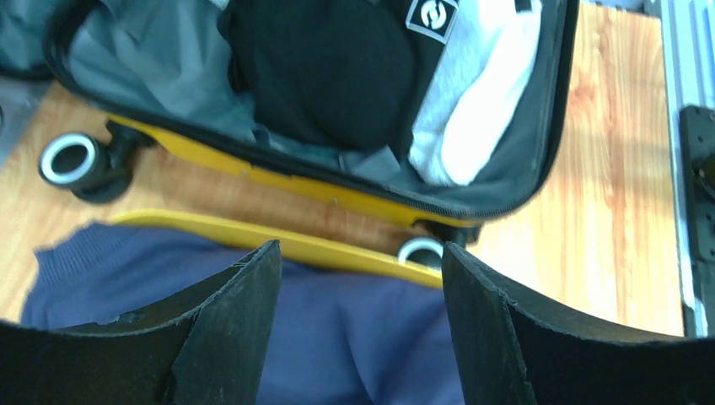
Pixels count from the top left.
shallower of the spot at pixel (x=472, y=298) and the spot at pixel (x=130, y=324)	The spot at pixel (x=130, y=324)
the spot at pixel (x=242, y=270) camera distance	0.105 m
the spot at pixel (x=359, y=258) camera depth	0.247 m
the spot at pixel (x=431, y=57) observed depth	0.321 m
the spot at pixel (x=324, y=83) camera depth	0.327 m
